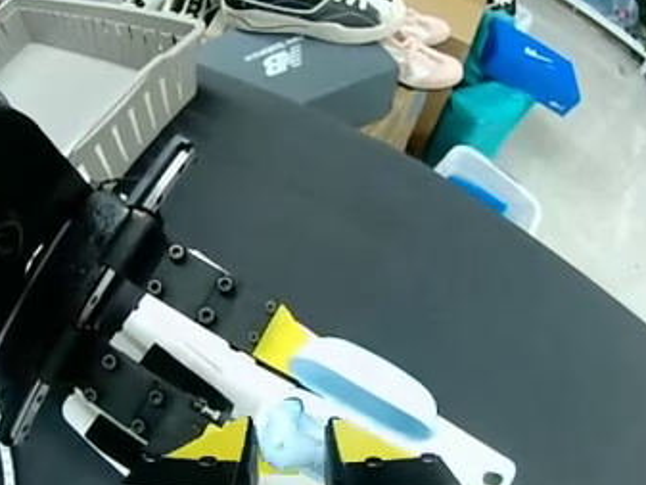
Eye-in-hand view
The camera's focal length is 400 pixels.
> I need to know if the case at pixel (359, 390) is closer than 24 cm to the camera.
yes
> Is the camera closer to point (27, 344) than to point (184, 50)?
yes
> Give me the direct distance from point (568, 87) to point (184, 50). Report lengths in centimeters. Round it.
117 cm
